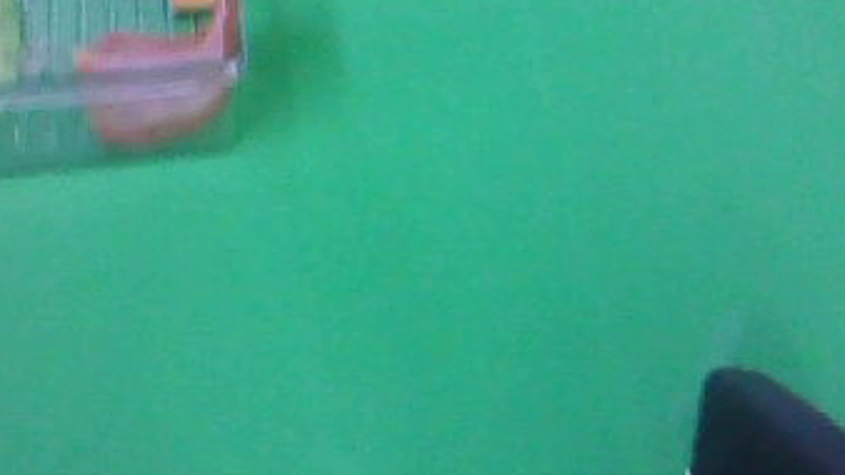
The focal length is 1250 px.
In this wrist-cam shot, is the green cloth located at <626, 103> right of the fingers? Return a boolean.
True
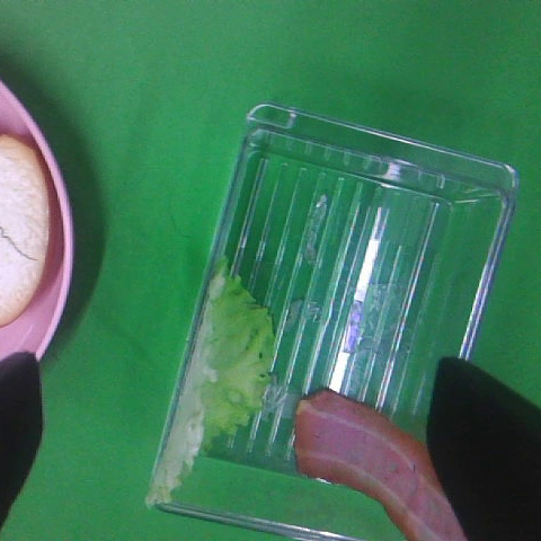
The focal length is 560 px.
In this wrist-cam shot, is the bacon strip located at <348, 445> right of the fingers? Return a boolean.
True
